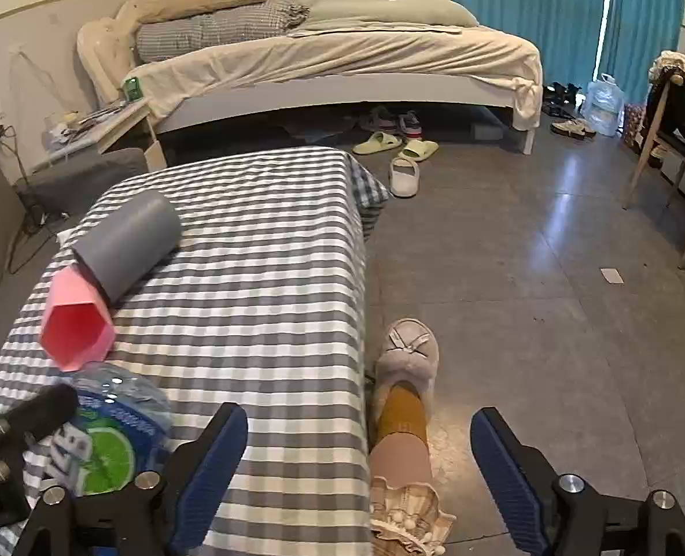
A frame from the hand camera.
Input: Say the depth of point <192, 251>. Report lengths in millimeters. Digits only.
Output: 337
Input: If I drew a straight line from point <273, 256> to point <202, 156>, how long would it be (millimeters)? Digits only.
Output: 1716
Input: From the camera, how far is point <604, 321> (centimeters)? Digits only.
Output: 83.6
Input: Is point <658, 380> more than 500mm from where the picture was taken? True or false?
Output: True
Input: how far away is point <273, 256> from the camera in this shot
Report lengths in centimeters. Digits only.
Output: 31.8
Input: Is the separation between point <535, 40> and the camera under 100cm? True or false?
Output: False
